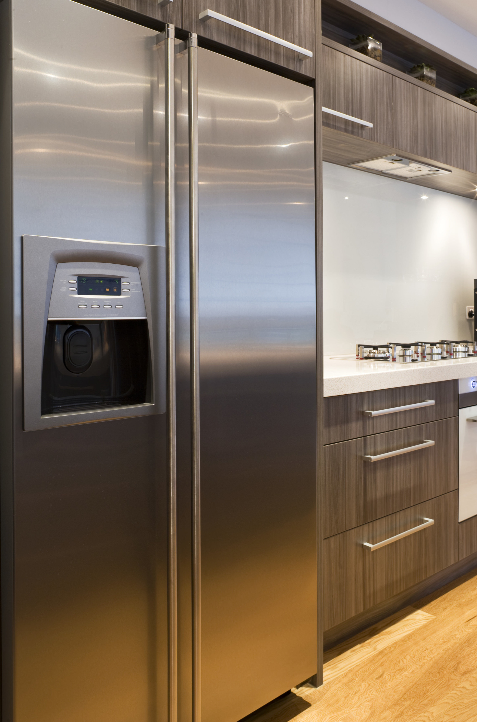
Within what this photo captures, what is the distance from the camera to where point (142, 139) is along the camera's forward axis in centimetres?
133

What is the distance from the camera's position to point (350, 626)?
7.19 feet

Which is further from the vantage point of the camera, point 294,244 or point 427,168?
point 427,168

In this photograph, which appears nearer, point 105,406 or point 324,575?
point 105,406

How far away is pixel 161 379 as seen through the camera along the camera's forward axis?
1373 millimetres

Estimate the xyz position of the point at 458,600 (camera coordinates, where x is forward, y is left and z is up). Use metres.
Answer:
(2.51, -0.93, -1.02)

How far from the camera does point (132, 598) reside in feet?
4.39

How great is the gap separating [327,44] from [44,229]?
1.58m

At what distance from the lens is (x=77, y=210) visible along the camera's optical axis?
1.22 meters

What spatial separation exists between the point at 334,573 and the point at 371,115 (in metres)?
1.80

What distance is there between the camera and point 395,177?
3.21 metres

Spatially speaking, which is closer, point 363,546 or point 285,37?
point 285,37

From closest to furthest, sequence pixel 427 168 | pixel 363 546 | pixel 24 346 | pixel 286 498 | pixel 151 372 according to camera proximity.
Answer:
pixel 24 346 → pixel 151 372 → pixel 286 498 → pixel 363 546 → pixel 427 168

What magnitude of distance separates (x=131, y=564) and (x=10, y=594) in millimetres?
268

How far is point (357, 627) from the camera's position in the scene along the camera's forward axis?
7.31ft

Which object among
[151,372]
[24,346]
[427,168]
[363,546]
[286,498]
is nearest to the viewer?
[24,346]

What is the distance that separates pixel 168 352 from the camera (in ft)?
4.49

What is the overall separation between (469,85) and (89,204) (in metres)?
2.94

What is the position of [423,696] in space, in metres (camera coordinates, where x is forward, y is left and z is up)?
(1.85, -0.58, -1.06)

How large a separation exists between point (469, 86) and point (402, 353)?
176 cm

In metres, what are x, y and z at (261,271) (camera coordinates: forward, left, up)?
(1.59, -0.06, 0.24)

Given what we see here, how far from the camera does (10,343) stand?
3.77 feet

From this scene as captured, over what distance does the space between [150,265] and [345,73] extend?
1.51 metres
